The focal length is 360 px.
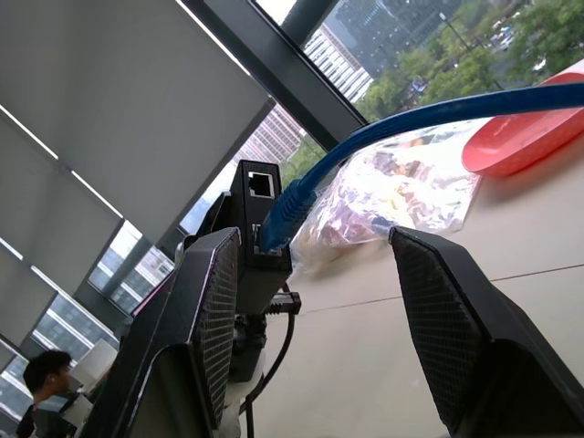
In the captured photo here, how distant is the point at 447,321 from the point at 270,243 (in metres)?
0.077

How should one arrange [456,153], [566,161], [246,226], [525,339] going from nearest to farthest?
[525,339], [246,226], [566,161], [456,153]

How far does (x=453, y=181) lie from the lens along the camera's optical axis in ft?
1.560

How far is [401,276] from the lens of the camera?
0.099m

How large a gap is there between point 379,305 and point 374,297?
0.020 meters

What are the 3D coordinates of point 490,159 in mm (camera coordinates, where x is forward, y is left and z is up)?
(453, -257, 75)

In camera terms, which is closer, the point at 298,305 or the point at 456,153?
the point at 298,305

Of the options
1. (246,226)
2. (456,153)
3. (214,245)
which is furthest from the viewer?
(456,153)

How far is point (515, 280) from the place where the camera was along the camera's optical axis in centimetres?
28.2

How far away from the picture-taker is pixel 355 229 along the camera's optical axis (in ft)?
1.787

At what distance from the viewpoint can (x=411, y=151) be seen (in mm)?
571

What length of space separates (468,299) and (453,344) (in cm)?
1.0

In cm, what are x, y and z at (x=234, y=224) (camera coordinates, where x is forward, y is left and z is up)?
(15.6, 2.3, -0.2)

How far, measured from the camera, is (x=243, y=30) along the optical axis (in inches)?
40.02

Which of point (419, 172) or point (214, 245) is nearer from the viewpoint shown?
point (214, 245)

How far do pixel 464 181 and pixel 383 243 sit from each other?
0.450 ft

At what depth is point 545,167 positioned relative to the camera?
1.234 ft

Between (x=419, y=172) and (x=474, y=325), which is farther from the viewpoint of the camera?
(x=419, y=172)

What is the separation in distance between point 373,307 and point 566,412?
0.384 m

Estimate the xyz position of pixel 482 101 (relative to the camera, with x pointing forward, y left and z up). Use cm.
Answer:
(7.4, -4.0, 2.4)

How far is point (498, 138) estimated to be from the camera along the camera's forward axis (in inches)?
18.39

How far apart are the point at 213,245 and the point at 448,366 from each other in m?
0.055

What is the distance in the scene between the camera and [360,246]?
573 mm
